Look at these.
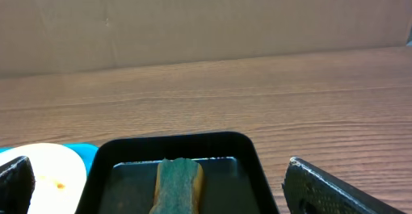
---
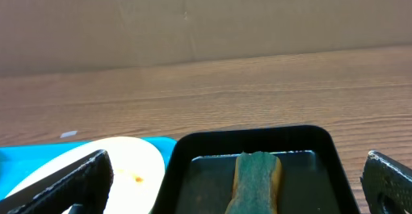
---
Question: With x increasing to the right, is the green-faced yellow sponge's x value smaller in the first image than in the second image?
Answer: Yes.

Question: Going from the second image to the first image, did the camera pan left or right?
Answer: Right.

